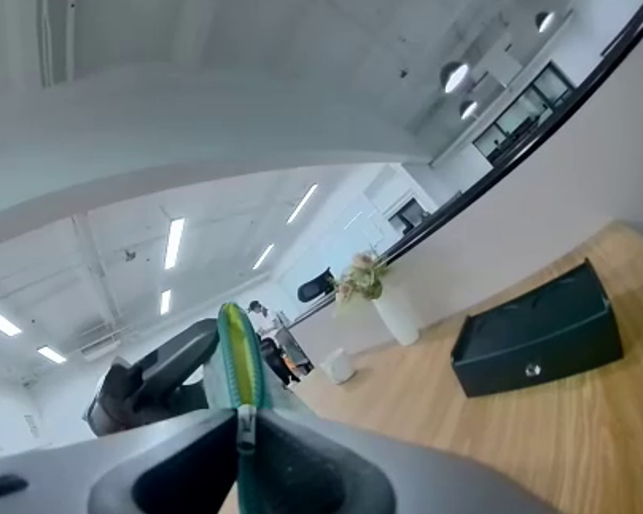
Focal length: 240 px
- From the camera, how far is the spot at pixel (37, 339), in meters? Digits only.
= 2.14
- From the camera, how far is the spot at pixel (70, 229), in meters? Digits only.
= 1.85
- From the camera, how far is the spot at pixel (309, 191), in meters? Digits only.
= 4.84
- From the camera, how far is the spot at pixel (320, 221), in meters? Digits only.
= 5.80
